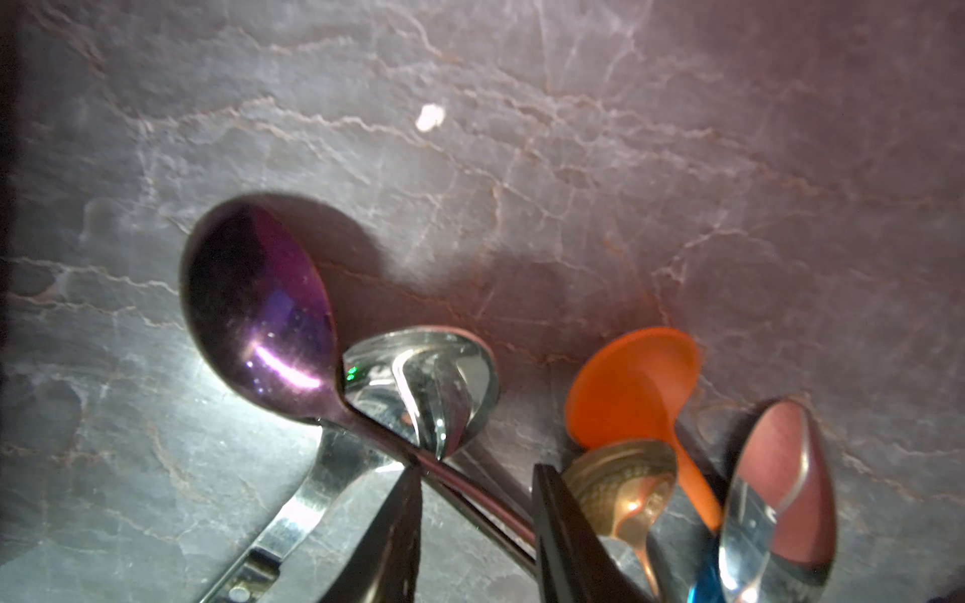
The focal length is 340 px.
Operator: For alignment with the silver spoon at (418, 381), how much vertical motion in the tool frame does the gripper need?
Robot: Nudge it 26 millimeters up.
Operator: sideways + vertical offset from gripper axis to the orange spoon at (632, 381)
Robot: Go 45 millimeters right and 22 millimeters up.
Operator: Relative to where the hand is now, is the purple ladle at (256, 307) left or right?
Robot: Left for the purple ladle at (256, 307).
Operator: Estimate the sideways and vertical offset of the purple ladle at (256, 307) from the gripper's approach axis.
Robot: It's 55 millimeters left and 48 millimeters up in the gripper's frame.
